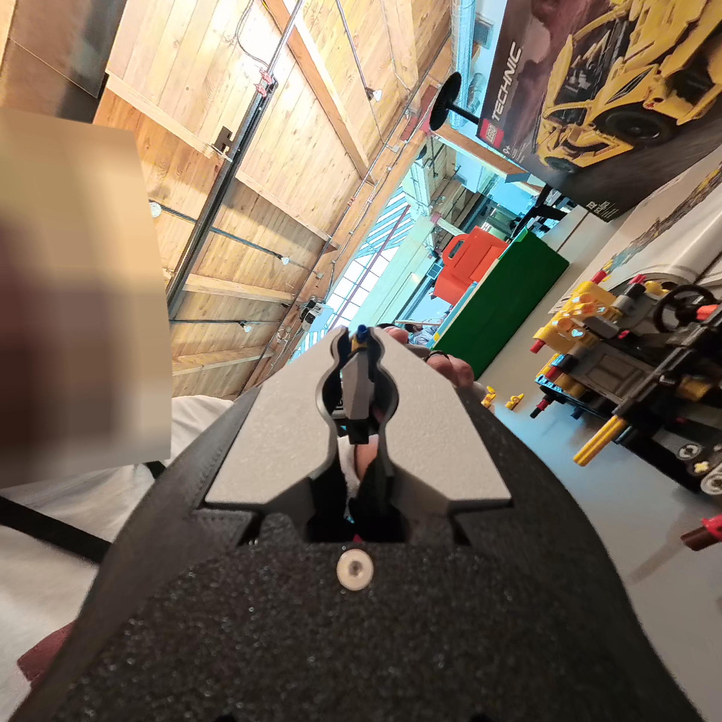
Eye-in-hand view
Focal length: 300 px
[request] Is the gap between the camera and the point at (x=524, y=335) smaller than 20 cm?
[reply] no
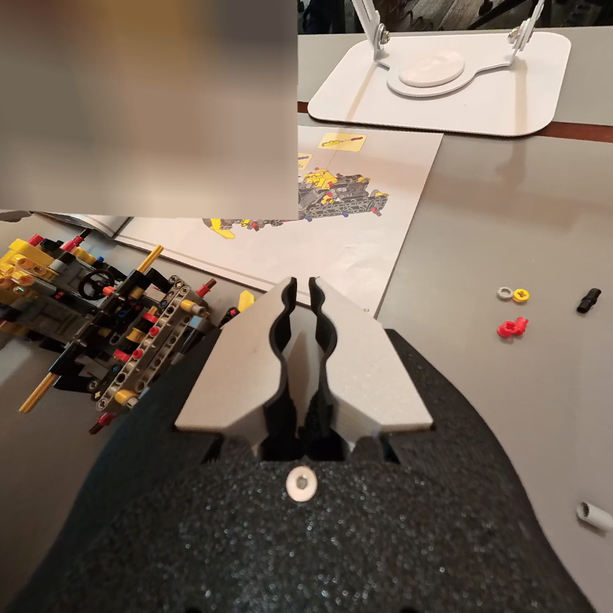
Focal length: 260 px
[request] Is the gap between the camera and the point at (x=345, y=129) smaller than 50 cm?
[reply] yes
